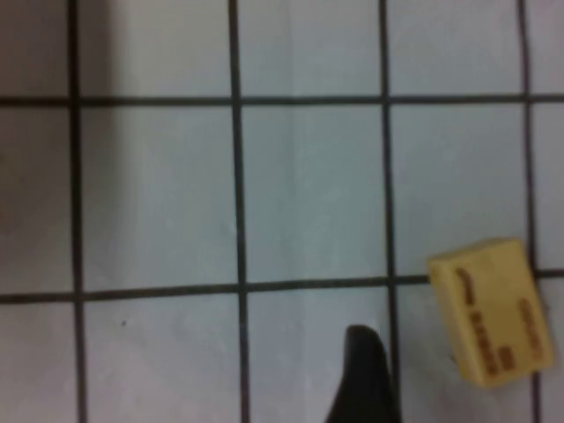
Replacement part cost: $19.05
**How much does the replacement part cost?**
$19.05

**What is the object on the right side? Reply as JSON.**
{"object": "yellow block"}

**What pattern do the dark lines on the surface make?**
A grid of squares

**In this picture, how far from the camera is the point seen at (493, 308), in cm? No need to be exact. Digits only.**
16

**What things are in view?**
A small yellow block with dark markings and a dark, blurry finger-like shape are seen over a tiled surface.

